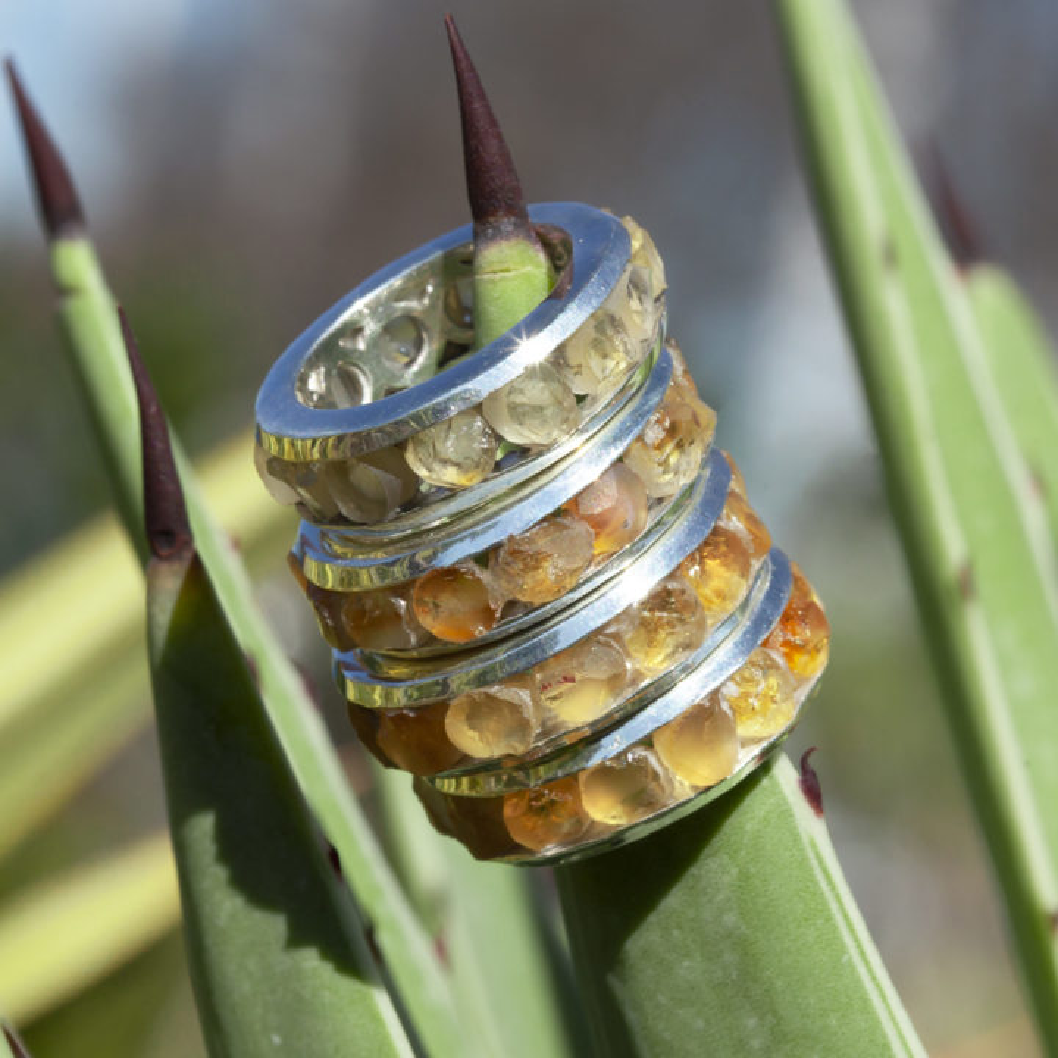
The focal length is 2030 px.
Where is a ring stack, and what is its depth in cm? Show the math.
Pixel: (534, 551)
Endpoints: (401, 260), (661, 825)
Span in pixels = √((661 - 401)² + (825 - 260)²) = 622 px
True span ≈ 3.0 cm
Depth = focal length × true span / span in pixels = 2030 × 3.0 / 622 = 9.8 cm
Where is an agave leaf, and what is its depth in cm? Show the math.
Pixel: (252, 629)
Endpoints: (24, 115), (457, 1048)
Span in pixels = √((457 - 24)² + (1048 - 115)²) = 1029 px
True span ≈ 6.3 cm
Depth = focal length × true span / span in pixels = 2030 × 6.3 / 1029 = 12.4 cm
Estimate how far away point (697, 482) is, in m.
0.10
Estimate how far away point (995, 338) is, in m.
0.16
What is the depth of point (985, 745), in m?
0.12
